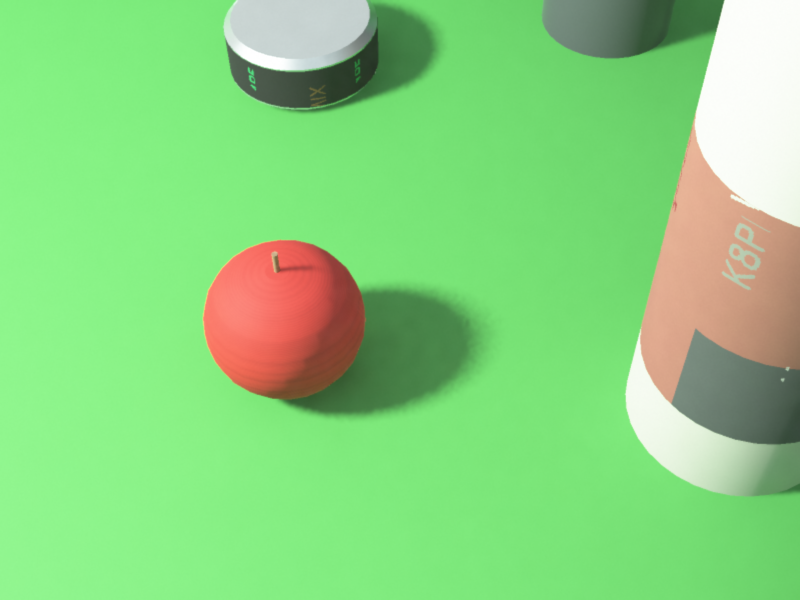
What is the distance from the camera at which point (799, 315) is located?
34.9 centimetres

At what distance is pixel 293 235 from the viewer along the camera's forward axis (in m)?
0.535

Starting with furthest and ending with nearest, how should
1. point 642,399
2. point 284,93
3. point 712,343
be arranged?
point 284,93 > point 642,399 > point 712,343

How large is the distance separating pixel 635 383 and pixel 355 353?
0.386 ft

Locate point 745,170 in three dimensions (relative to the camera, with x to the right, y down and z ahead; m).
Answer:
(0.104, -0.039, 0.323)

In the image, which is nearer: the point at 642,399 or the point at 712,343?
the point at 712,343

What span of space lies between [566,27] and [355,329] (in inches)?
10.43

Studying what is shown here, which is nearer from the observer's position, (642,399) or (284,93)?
(642,399)

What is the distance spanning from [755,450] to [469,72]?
29.1 cm

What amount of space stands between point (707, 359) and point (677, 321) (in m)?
0.017

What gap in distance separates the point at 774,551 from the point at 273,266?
0.749ft

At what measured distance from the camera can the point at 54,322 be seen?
19.77 inches

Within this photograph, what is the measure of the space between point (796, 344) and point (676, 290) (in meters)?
0.046

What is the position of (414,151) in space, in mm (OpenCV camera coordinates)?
(8, -79, 572)

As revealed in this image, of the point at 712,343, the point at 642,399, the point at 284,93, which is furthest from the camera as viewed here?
the point at 284,93

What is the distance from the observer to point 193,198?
55.2 centimetres

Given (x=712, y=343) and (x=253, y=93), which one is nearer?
(x=712, y=343)

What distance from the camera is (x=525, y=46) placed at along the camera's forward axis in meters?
0.628

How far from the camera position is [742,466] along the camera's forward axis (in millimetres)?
422

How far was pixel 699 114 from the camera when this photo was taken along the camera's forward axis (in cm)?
34.6

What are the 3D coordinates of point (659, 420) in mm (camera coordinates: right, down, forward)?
(105, 49, 433)

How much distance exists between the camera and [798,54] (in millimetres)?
286

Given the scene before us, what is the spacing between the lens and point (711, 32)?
0.633m
